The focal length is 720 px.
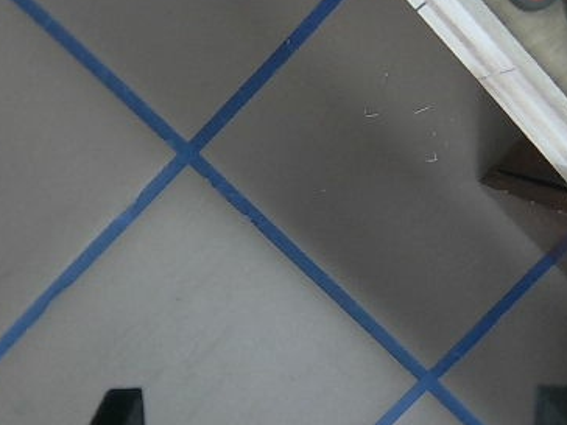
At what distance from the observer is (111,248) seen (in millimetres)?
482

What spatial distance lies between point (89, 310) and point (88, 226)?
0.189ft

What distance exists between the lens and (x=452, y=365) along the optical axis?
517mm

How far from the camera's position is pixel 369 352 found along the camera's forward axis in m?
0.511

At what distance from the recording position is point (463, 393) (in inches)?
20.50

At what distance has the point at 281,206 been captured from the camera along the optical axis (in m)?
0.489

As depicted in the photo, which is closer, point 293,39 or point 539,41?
point 539,41

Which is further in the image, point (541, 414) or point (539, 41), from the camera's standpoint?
point (539, 41)

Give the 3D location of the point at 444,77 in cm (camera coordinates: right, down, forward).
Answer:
(10.9, -9.2, 48.6)

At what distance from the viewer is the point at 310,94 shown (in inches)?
18.88

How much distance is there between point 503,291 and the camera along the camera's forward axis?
20.18 inches

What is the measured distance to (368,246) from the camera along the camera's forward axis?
1.634 feet

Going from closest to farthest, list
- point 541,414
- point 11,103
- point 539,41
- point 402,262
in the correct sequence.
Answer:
point 541,414 < point 539,41 < point 11,103 < point 402,262

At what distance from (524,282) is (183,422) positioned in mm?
260

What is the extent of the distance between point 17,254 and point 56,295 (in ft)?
0.121

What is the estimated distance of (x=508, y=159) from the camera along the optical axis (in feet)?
1.616

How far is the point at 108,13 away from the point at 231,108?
99 mm

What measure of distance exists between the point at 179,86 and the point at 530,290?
0.284m

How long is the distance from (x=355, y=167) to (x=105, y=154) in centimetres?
16.7

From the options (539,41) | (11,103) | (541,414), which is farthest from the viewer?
(11,103)

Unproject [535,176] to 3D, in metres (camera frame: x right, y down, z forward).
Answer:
(0.158, -0.023, 0.452)

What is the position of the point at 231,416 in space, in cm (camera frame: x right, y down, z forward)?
(-3.7, 14.3, 50.7)
